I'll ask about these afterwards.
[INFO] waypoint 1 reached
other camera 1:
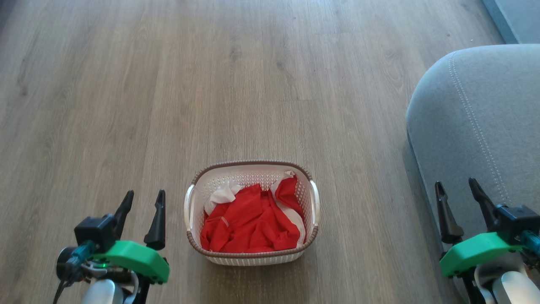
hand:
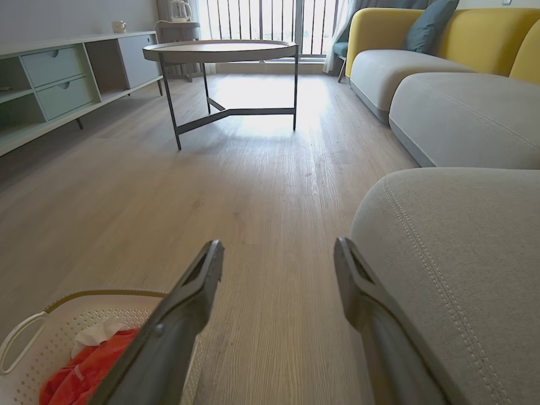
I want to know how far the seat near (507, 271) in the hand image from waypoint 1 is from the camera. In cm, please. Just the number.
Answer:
26.3
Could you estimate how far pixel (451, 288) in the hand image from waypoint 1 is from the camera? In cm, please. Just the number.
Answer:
27.1
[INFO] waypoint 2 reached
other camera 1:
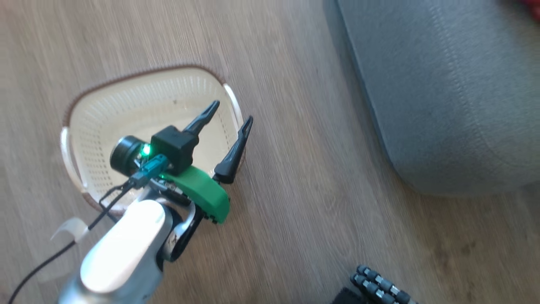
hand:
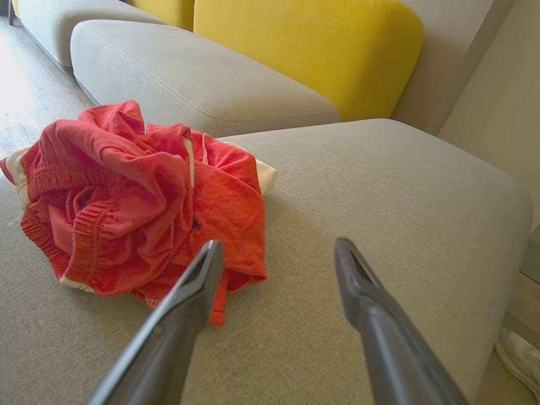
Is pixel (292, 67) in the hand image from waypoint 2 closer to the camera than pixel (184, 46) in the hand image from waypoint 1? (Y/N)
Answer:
Y.
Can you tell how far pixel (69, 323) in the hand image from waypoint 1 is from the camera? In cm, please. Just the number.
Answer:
51.0
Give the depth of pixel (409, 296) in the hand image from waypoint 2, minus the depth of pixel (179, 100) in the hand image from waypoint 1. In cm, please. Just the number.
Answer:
-209.3
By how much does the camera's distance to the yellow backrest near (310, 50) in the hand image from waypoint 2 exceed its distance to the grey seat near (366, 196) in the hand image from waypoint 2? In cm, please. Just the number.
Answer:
56.9
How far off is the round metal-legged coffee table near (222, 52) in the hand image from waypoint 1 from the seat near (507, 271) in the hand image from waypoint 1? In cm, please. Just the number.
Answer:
128.8
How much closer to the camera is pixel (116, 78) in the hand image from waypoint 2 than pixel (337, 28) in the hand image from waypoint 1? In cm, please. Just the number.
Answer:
228.3
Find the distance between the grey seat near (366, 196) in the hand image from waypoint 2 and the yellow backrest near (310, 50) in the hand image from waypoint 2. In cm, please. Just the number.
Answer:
76.7
